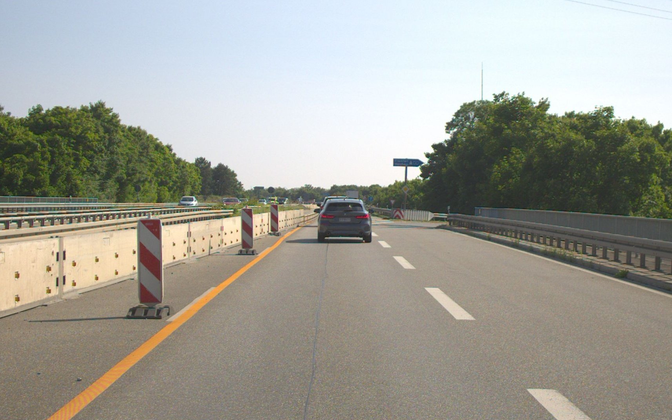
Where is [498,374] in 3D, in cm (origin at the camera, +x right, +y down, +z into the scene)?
(139, 141, 1154)

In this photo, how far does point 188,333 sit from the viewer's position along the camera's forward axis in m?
14.6

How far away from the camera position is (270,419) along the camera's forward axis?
9.06m

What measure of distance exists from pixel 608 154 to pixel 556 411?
177 feet

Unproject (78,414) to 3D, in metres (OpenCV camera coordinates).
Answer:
(-1.74, 1.38, 9.14)

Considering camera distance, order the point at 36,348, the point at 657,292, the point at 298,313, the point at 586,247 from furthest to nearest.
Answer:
the point at 586,247, the point at 657,292, the point at 298,313, the point at 36,348

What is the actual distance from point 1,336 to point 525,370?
5.53 m

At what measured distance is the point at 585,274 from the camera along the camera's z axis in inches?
1085

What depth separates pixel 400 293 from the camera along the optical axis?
69.5 ft

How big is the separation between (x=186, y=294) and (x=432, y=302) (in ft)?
11.9

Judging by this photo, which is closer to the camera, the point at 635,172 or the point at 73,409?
the point at 73,409

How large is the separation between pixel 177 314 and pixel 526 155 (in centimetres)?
5858

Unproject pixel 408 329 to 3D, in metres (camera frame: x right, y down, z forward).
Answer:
(0.82, 1.35, 15.34)

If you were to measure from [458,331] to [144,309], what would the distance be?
439 centimetres

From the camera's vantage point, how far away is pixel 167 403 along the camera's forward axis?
32.0ft

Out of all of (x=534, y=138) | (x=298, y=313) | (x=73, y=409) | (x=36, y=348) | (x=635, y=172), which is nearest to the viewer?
(x=73, y=409)

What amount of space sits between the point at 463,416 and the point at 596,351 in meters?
4.52

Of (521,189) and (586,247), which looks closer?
(586,247)

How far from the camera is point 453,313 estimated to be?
58.1 ft

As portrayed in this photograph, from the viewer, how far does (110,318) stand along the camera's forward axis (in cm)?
1620

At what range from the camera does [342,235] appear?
43.5 meters

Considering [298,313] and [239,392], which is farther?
[298,313]

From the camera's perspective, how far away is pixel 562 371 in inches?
463
